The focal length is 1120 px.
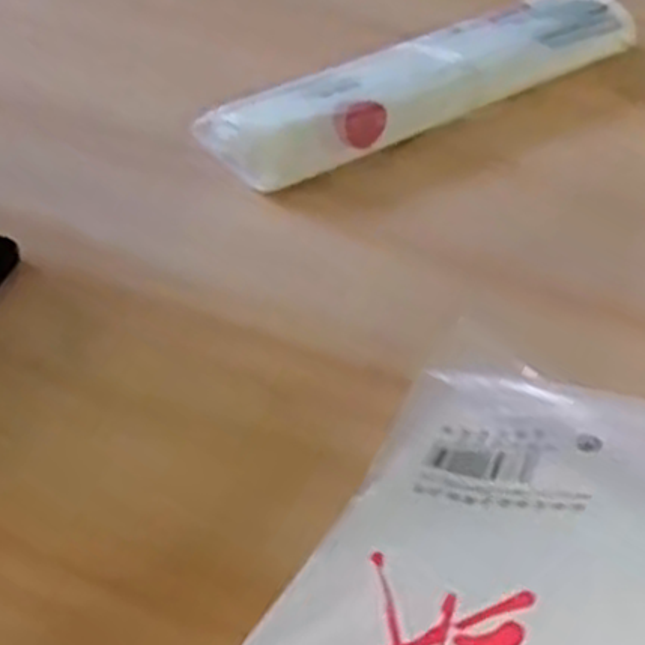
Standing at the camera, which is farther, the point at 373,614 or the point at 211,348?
the point at 211,348

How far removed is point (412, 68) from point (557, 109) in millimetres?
139

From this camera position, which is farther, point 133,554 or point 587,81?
point 587,81

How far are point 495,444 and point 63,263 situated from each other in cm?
31.4

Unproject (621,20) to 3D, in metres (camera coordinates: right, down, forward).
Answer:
(0.262, -0.265, 1.015)

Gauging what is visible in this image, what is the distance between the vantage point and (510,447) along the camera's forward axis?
0.630 m

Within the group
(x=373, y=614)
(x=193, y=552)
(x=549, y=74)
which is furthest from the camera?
(x=549, y=74)

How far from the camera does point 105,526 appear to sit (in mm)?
621

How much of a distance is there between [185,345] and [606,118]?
46.0 cm

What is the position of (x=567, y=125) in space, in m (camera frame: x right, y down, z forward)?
(0.204, -0.164, 0.959)

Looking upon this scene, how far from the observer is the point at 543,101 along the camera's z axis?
97.3 cm

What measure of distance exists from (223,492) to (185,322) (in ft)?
0.462

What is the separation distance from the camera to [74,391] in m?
0.682

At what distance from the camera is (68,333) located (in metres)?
0.711

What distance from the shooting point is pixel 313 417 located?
667 millimetres

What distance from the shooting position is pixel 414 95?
904 millimetres

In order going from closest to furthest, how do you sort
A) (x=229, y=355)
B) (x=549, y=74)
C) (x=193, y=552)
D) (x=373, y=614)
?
(x=373, y=614), (x=193, y=552), (x=229, y=355), (x=549, y=74)

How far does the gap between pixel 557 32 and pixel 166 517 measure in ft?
1.919

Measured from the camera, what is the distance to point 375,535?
57.4cm

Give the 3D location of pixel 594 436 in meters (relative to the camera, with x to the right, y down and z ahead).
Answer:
(0.147, 0.062, 0.615)

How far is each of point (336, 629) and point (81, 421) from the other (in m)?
0.236

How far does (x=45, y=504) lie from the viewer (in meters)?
0.631
